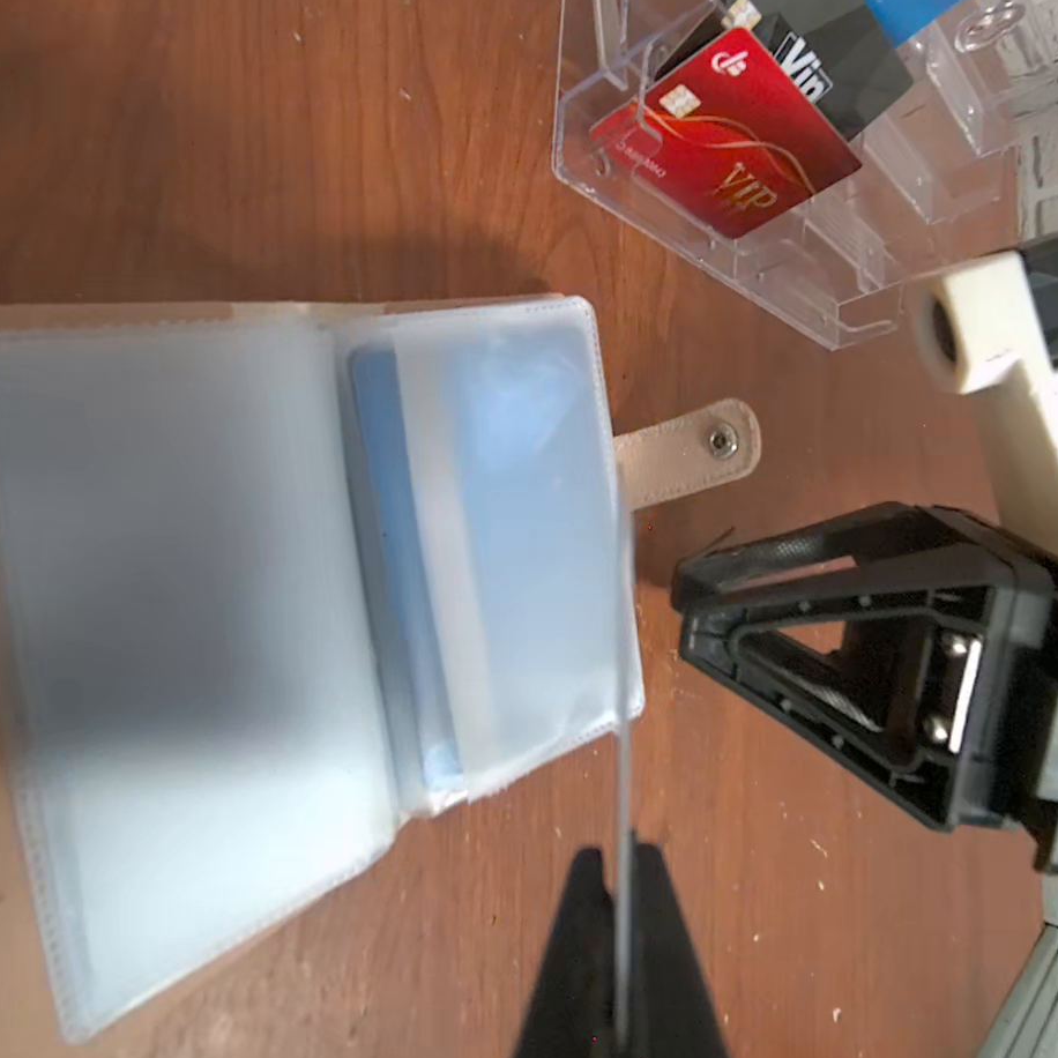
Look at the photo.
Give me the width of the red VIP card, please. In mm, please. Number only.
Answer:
53
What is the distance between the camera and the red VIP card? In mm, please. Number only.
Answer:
251
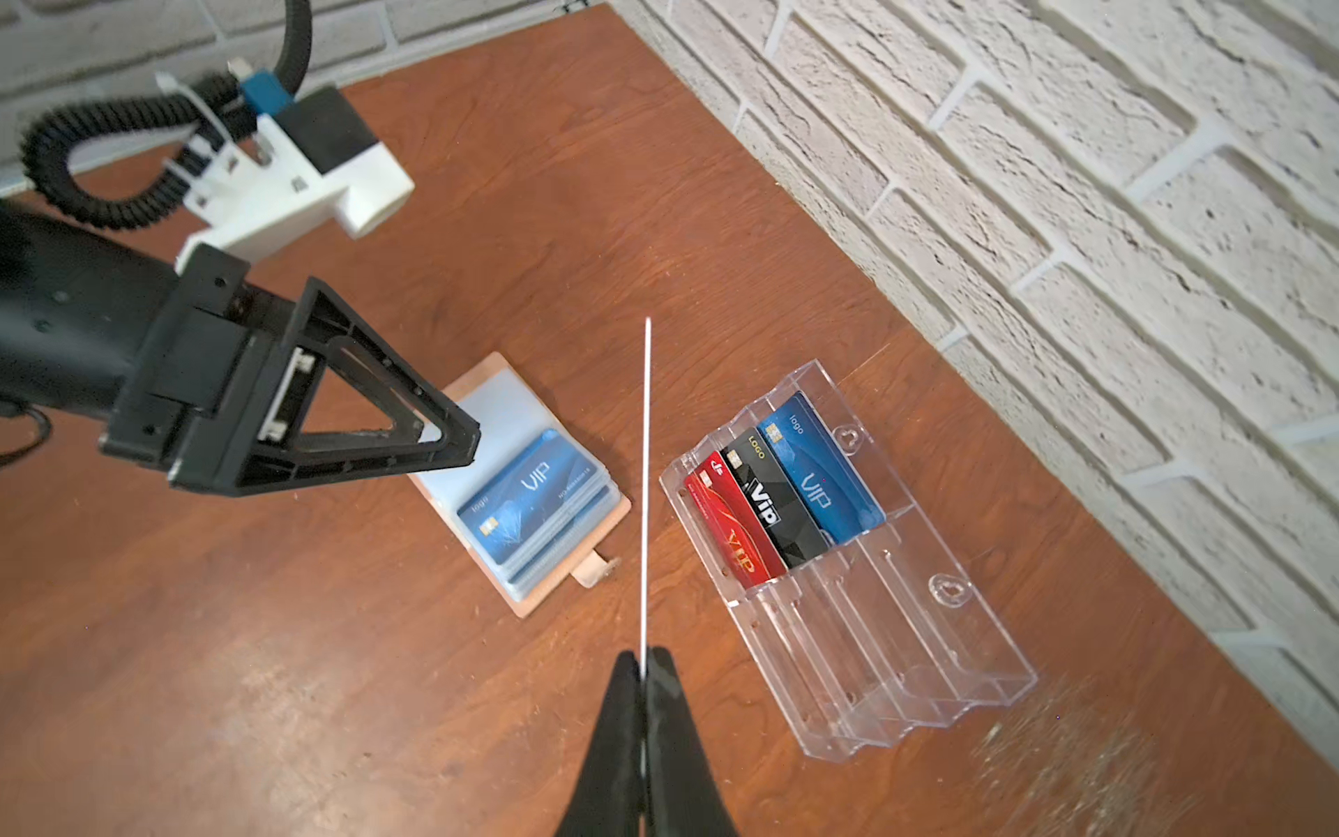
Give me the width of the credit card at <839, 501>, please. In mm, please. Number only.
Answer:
36
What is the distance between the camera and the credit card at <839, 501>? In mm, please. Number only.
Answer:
294
